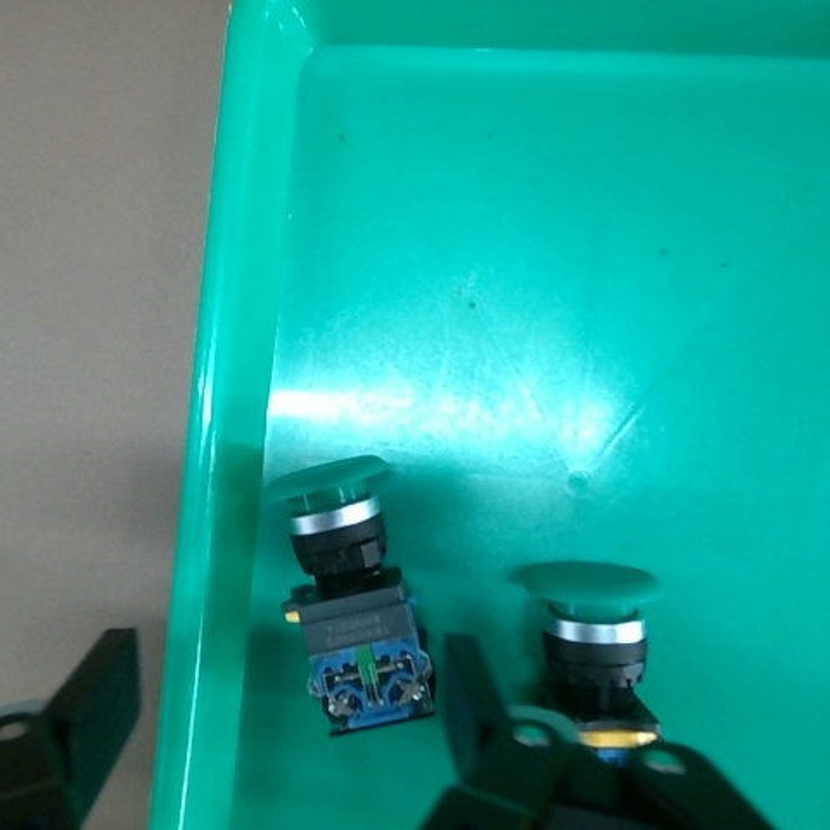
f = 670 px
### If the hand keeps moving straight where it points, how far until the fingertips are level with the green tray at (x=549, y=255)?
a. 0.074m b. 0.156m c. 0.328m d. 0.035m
a

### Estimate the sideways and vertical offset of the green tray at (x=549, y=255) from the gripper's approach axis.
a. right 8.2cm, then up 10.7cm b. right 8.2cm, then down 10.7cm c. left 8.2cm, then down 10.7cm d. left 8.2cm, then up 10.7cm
a

